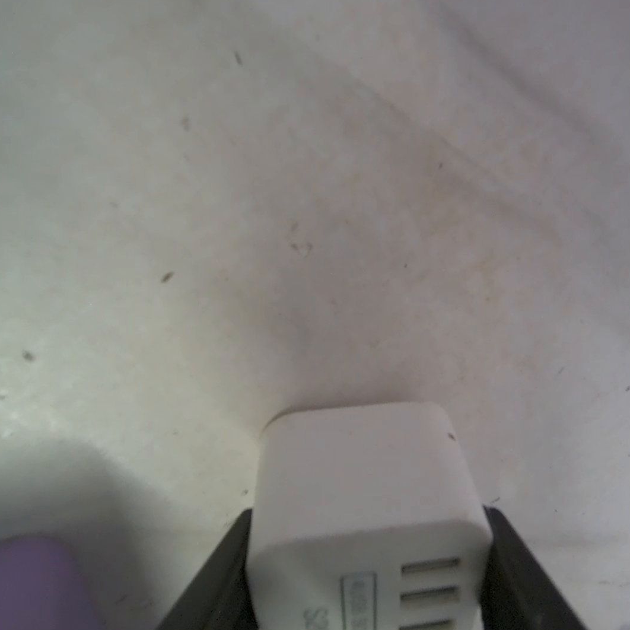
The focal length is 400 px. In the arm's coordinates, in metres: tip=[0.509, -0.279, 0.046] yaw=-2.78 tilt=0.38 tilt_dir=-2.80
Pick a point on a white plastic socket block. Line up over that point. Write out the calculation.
White plastic socket block: at (361, 473)
Where the gripper would land: (375, 531)
Gap right in the image ≈ -0.004 m
Gap up in the image ≈ 0.022 m
Image right, in the arm's axes = (cos(yaw), sin(yaw)) = (cos(-2.78), sin(-2.78)) = (-0.935, -0.354)
Image up, in the arm's axes = (-sin(yaw), cos(yaw)) = (0.354, -0.935)
Move = gap right · image right + gap up · image up = -0.004 · (-0.935, -0.354) + 0.022 · (0.354, -0.935) = (0.012, -0.019) m
Goal = tip + move = (0.509, -0.279) + (0.012, -0.019) = (0.521, -0.298) m
Distance to move = √(0.012² + (-0.019)²) = 0.022 m
Lined up already (within 0.02 m)? 0.022 ≥ 0.02, so no
